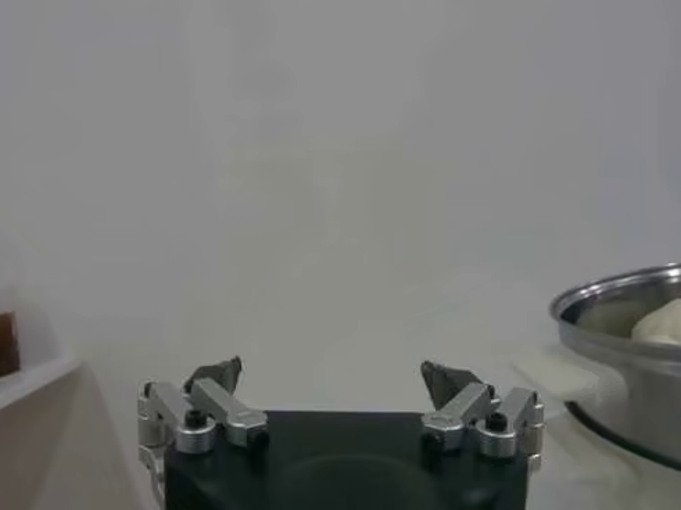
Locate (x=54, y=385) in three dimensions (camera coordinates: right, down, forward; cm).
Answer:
(-44.5, 20.4, 68.0)

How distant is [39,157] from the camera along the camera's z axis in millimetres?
653

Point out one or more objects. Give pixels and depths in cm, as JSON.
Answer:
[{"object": "steamer", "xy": [647, 365], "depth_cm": 27.1}]

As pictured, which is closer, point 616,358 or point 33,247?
point 616,358

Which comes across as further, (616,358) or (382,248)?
(382,248)

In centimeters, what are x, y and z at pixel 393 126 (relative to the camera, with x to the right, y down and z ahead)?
(7.2, -17.6, 63.7)

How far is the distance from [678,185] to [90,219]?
2.703 ft

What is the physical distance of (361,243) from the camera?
2.134 ft

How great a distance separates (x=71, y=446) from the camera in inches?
27.13

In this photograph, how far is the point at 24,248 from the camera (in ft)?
2.175

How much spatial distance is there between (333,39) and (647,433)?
0.567 metres

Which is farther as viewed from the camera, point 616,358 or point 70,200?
point 70,200

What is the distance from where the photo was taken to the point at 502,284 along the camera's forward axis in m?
0.652

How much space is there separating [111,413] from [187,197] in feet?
1.172

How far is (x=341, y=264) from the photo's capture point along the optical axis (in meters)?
0.654

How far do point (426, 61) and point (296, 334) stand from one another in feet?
1.379

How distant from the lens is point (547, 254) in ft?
2.118

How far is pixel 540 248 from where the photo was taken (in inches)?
25.41
